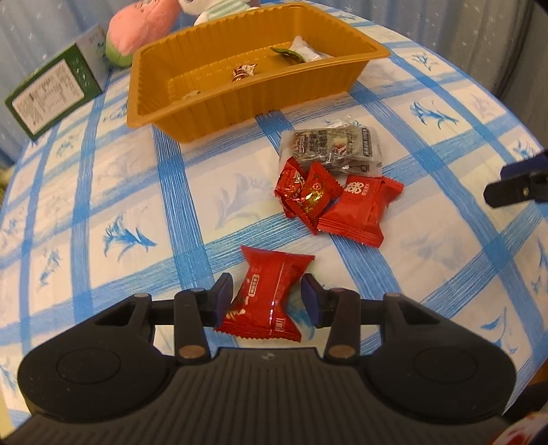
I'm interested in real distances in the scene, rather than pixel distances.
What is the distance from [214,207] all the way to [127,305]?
0.138 m

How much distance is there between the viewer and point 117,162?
10.29 inches

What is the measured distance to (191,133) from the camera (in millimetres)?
243

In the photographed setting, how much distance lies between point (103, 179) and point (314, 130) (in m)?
0.238

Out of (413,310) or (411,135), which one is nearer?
(413,310)

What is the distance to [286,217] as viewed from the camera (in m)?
0.199

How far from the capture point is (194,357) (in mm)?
58

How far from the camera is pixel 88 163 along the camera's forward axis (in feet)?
0.892

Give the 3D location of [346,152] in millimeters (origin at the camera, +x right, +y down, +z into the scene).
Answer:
(62, -50, 189)

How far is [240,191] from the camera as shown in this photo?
0.713 feet

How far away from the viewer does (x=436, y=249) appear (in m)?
0.167

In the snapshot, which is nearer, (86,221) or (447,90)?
(86,221)

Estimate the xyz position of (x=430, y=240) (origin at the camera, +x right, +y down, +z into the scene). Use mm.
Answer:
(127, 18, 171)

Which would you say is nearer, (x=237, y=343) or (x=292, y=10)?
(x=237, y=343)

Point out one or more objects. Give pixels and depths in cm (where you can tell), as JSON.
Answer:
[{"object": "larger red packet", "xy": [359, 208], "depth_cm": 17.0}, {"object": "orange ribbed tray", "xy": [164, 102]}, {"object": "pink plush", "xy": [144, 26], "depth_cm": 34.6}, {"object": "tablecloth", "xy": [171, 192], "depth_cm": 22.7}, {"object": "red snack packet", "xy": [265, 298], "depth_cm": 13.9}, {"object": "green-and-white box", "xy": [54, 89]}]

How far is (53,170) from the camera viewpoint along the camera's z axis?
28.3 centimetres

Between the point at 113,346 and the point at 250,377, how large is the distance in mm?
39

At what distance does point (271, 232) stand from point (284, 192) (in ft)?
0.106
